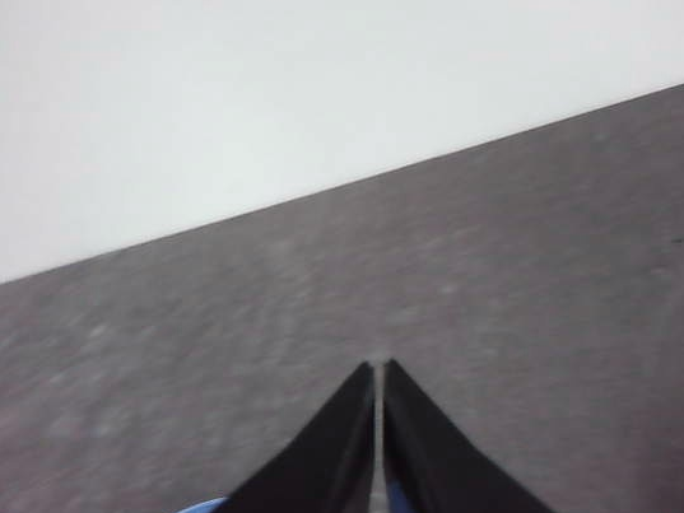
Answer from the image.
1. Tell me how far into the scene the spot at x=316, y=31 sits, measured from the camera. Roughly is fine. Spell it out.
Sixty-seven centimetres
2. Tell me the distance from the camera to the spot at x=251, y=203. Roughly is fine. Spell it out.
Eighty centimetres
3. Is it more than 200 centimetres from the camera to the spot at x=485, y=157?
Nope
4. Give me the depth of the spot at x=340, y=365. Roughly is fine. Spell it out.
Forty-seven centimetres
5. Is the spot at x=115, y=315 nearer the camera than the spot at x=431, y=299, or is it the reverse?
The spot at x=431, y=299
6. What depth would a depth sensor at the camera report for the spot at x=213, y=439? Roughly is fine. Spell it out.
Forty-six centimetres
